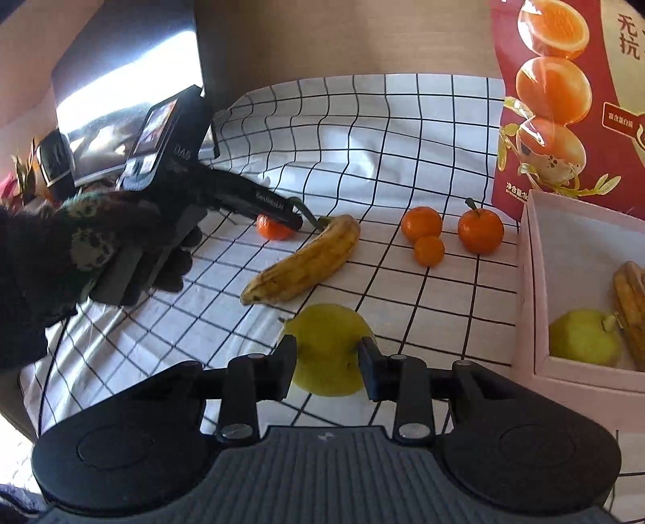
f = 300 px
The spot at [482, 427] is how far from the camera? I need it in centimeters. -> About 5.3cm from the camera.
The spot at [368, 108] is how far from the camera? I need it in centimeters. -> About 38.6cm from the camera.
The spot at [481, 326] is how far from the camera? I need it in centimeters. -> About 21.5cm from the camera.
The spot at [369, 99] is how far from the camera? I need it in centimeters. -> About 37.6cm from the camera.
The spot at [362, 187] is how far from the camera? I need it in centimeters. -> About 37.1cm from the camera.
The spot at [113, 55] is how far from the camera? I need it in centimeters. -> About 33.5cm from the camera.
